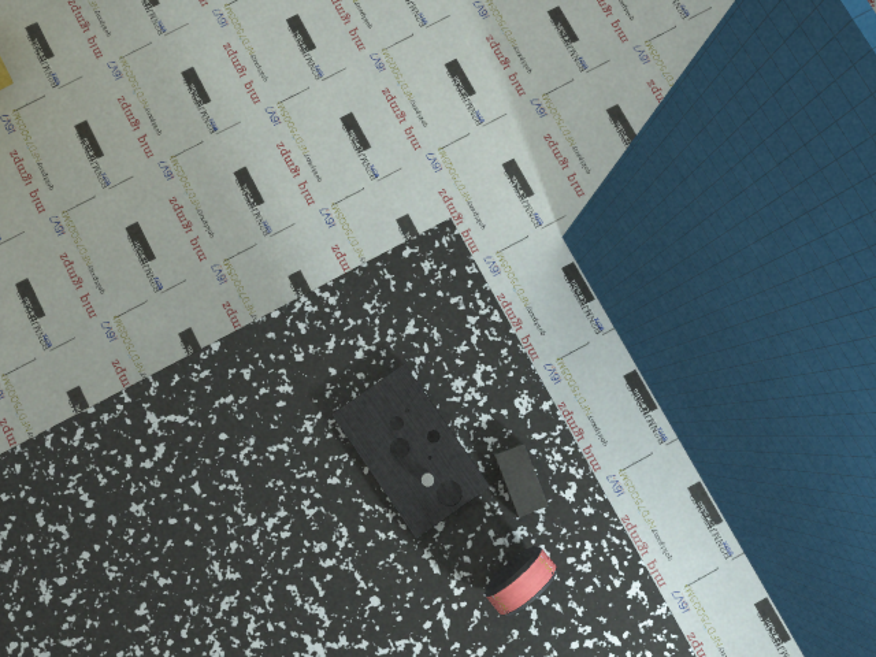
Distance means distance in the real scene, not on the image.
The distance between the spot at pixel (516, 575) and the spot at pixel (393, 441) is 21.5 centimeters.
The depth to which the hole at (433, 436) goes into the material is 1.3 centimeters.
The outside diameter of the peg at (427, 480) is 1.5 centimeters.
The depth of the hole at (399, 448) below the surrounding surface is 1.0 centimeters.
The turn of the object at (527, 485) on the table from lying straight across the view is 69 degrees.
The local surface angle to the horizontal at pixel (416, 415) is 1 degree.
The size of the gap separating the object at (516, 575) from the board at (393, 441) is 8.4 centimeters.
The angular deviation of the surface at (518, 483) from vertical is 90 degrees.
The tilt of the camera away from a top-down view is 8 degrees.
